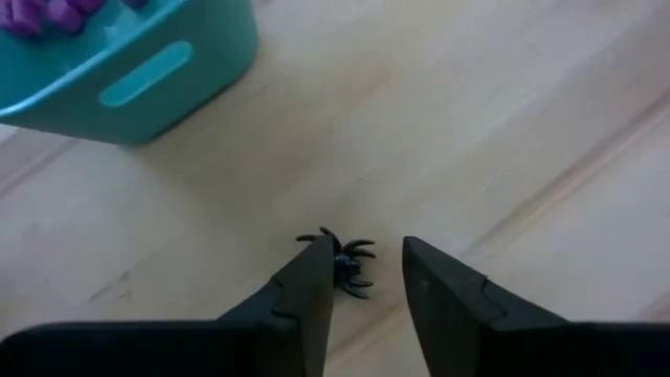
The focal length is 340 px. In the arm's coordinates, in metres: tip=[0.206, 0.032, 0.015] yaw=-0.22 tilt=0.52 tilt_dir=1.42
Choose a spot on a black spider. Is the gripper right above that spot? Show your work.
Black spider: at (348, 266)
Going straight down, the gripper lands at: (366, 250)
Error right in the image ≈ -0.008 m
Error up in the image ≈ -0.006 m
Image right, in the arm's axes = (cos(yaw), sin(yaw)) = (cos(-0.22), sin(-0.22)) = (0.976, -0.218)
Image up, in the arm's axes = (-sin(yaw), cos(yaw)) = (0.218, 0.976)
Move = error right × image right + error up × image up = -0.008 × (0.976, -0.218) + (-0.006) × (0.218, 0.976) = (-0.009, -0.004) m
Goal = tip + move = (0.206, 0.032) + (-0.009, -0.004) = (0.197, 0.028) m
Distance to move = √((-0.009)² + (-0.004)²) = 0.010 m
Lined up (within 0.02 m)? 0.010 < 0.02, so yes
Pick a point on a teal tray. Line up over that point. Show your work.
Teal tray: at (106, 85)
Going straight down, the gripper lands at: (366, 250)
Error right in the image ≈ -0.077 m
Error up in the image ≈ 0.048 m
Image right, in the arm's axes = (cos(yaw), sin(yaw)) = (cos(-0.22), sin(-0.22)) = (0.976, -0.218)
Image up, in the arm's axes = (-sin(yaw), cos(yaw)) = (0.218, 0.976)
Move = error right × image right + error up × image up = -0.077 × (0.976, -0.218) + 0.048 × (0.218, 0.976) = (-0.065, 0.064) m
Goal = tip + move = (0.206, 0.032) + (-0.065, 0.064) = (0.141, 0.096) m
Distance to move = √((-0.065)² + 0.064²) = 0.091 m
Lined up before the move (within 0.02 m)? 0.091 ≥ 0.02, so no
